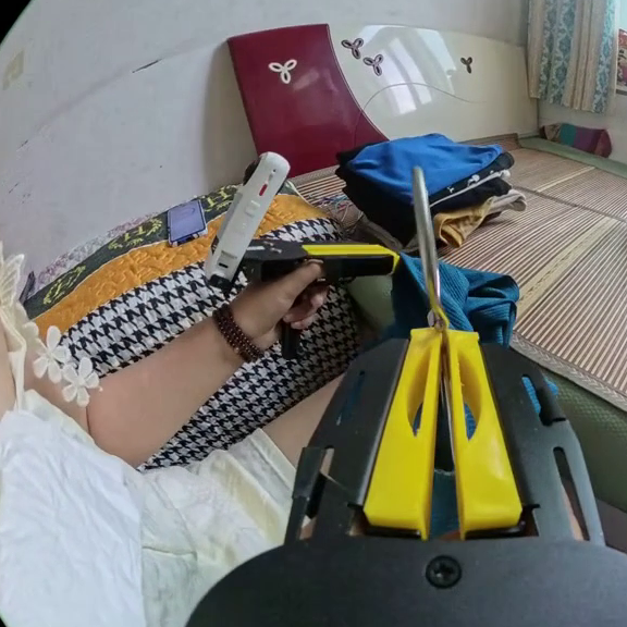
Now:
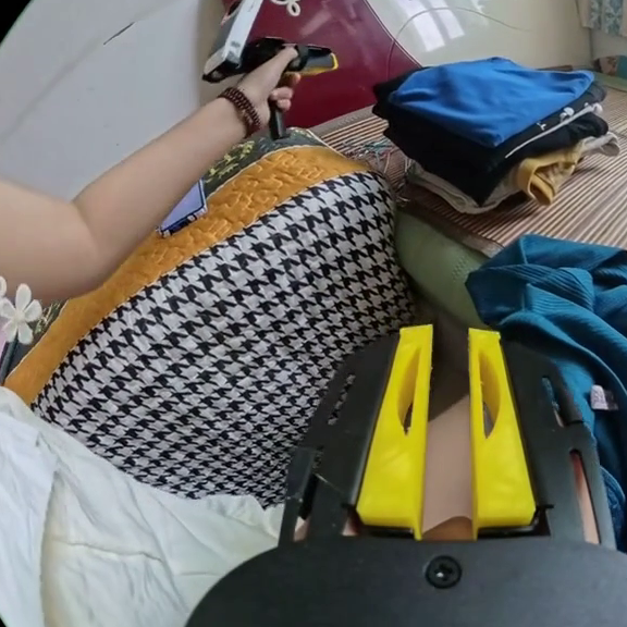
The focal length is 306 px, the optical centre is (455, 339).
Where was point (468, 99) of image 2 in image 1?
[400, 169]
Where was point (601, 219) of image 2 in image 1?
[497, 257]
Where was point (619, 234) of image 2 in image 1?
[510, 267]
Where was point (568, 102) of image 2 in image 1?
[475, 171]
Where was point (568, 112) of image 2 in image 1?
[475, 179]
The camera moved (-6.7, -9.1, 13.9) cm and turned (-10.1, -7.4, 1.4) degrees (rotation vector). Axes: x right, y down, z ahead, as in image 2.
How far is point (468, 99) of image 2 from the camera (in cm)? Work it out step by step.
Match in image 1: (400, 169)
Lens distortion: too large to triangulate
Depth ≈ 34.5 cm
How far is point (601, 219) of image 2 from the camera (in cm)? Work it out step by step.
Match in image 1: (497, 257)
Lens distortion: too large to triangulate
Depth ≈ 42.6 cm
